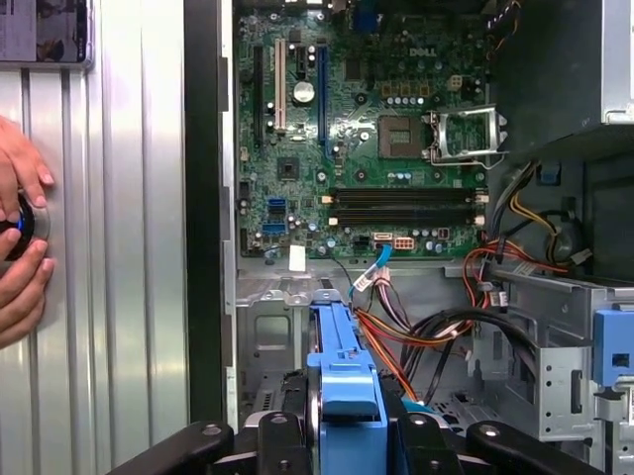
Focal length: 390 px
### How far does the disk located at x=342, y=380 sit from the spot at x=460, y=415? I need it in inches.
11.8 inches.

### Report the depth value at the disk located at x=342, y=380. I need it in inches.
4.9 inches.

### What depth does the camera see the spot at x=409, y=353 at? I need it in inches.
13.6 inches.

### Compared with the spot at x=460, y=415, is the spot at x=352, y=433 closer to the camera? (yes/no)
Yes.

### Could you work out the distance between the spot at x=409, y=353 and the spot at x=296, y=203? I need it in inches.
6.8 inches.

